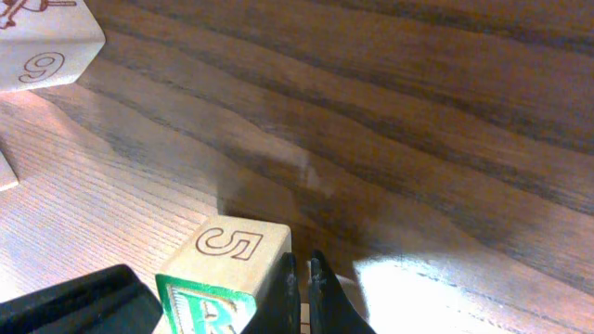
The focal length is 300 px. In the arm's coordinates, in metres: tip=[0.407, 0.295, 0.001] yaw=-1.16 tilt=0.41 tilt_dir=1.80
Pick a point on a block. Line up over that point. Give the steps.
Block: pixel (213, 282)
Spot straight below the gripper: (302, 261)
Offset right in the image ≈ -0.013 m
Offset up in the image ≈ 0.010 m (measured parallel to the ground, though from here the point appears below the landing spot)
Image right, in the arm's axes = (cos(yaw), sin(yaw)) = (cos(-1.16), sin(-1.16)) = (0.399, -0.917)
Image up, in the arm's axes = (-sin(yaw), cos(yaw)) = (0.917, 0.399)
Move = offset right × image right + offset up × image up = -0.013 × (0.399, -0.917) + 0.010 × (0.917, 0.399) = (0.004, 0.016) m
Target = tip + move = (0.407, 0.295) + (0.004, 0.016) = (0.411, 0.311) m
Length of the move = √(0.004² + 0.016²) = 0.016 m
Lined up already (within 0.02 m)? 0.016 < 0.02, so yes
